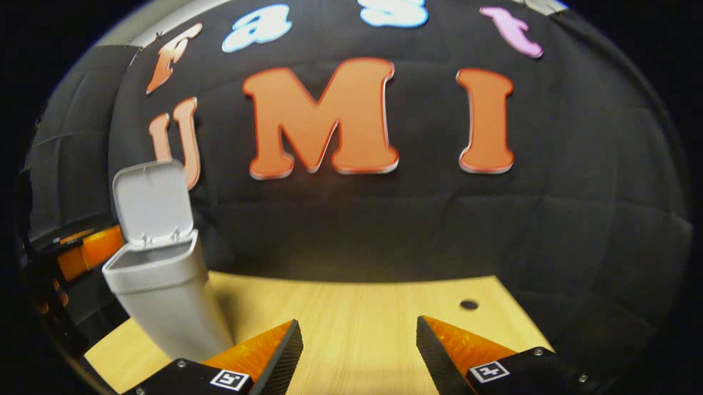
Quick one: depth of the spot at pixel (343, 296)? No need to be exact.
55 cm.
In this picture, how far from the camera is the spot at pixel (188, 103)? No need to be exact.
53 cm.
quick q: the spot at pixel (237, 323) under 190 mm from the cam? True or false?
False.
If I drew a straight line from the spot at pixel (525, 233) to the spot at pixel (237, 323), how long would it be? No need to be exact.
85 cm.
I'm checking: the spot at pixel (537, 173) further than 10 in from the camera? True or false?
True.
